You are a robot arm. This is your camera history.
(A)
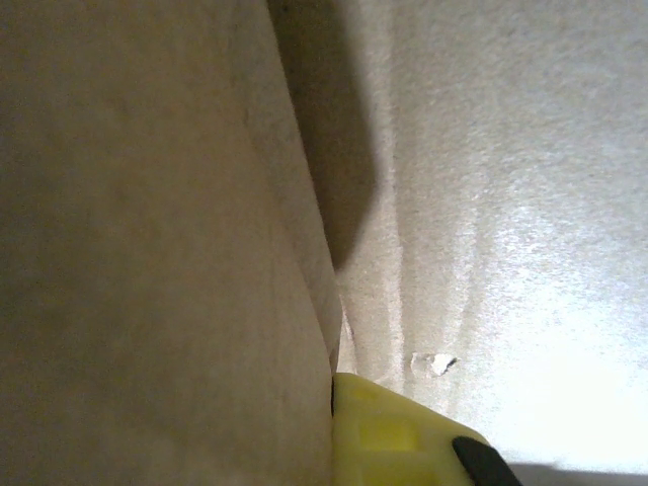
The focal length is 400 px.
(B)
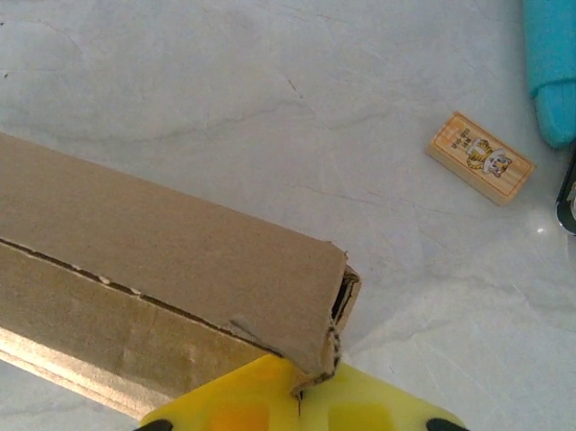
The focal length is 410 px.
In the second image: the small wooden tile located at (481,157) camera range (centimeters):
25.1
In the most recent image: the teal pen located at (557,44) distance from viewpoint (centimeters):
24.6
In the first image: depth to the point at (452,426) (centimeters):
6.6
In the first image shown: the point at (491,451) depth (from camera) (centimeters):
6.0
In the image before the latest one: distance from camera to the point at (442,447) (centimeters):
6.0
